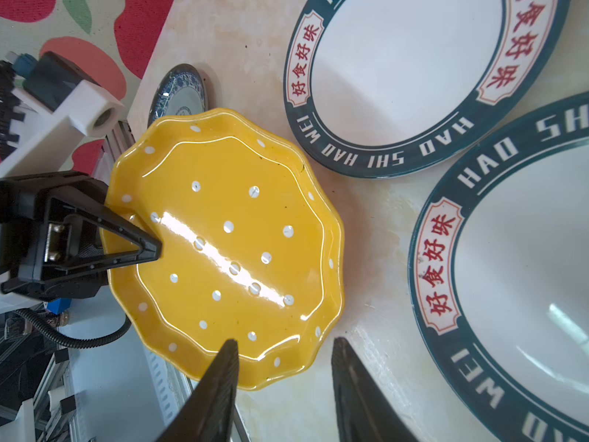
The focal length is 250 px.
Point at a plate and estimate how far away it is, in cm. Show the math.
Location: (404, 77)
Endpoints: (284, 88), (527, 88)
Size in the image = 527 − 284 = 243 px
Real size ≈ 17.1 cm
Depth = focal length × real size ÷ size in the image = 250 × 17.1 ÷ 243 = 17.6 cm
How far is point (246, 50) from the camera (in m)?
0.291
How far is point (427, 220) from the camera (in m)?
0.160
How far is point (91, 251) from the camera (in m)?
0.210
